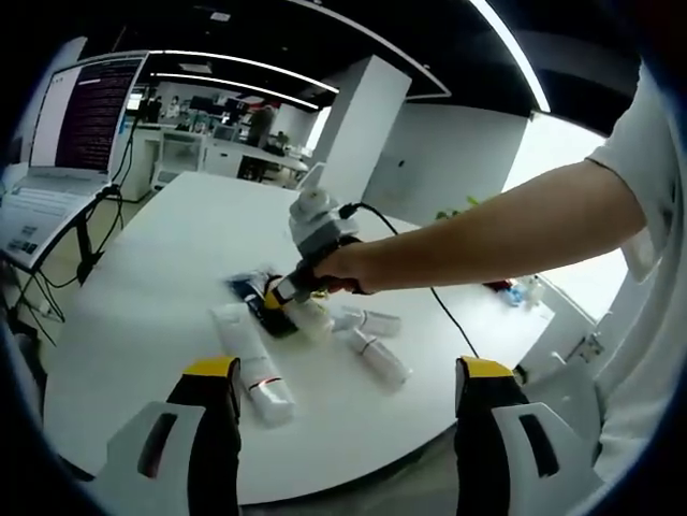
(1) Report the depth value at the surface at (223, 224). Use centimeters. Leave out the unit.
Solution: 55.1
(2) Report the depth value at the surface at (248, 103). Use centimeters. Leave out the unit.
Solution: 369.6
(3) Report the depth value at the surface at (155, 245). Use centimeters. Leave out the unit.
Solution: 34.8
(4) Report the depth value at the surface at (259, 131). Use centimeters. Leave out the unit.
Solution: 338.2
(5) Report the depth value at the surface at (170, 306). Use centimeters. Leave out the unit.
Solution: 25.8
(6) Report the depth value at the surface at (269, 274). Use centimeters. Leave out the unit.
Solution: 44.0
